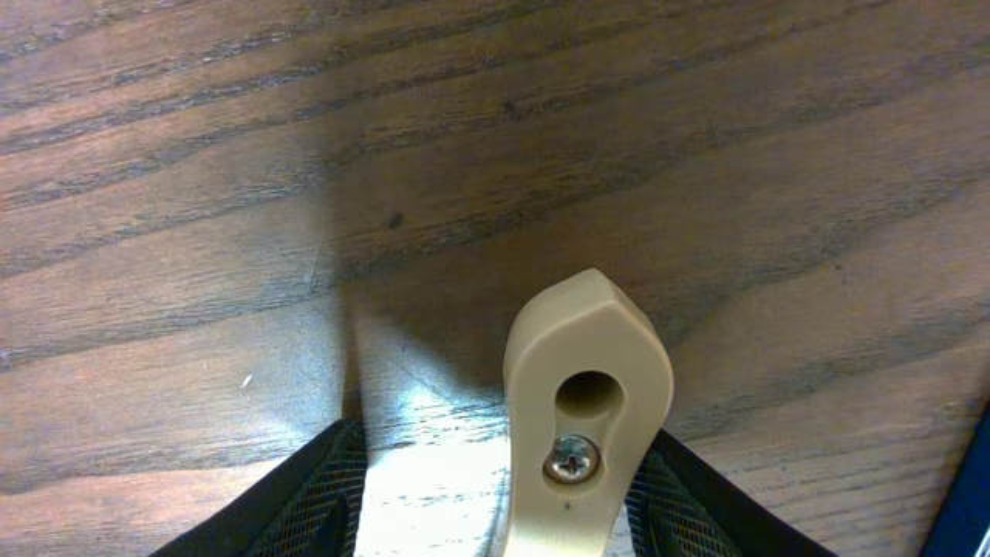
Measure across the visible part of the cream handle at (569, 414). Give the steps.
Actual span ≈ 2.5 cm
Endpoints: (509, 410), (663, 421)
Apparent span = √((663 - 509)² + (421 - 410)²) = 154 px
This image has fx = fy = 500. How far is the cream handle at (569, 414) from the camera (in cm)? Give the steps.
Depth = focal length × actual span / apparent span = 500 × 2.5 / 154 = 8.1 cm
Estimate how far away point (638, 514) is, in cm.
8.7
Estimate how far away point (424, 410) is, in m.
0.09
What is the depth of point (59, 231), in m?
0.09
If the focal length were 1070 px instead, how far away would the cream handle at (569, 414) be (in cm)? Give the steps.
Depth = focal length × actual span / apparent span = 1070 × 2.5 / 154 = 17.4 cm
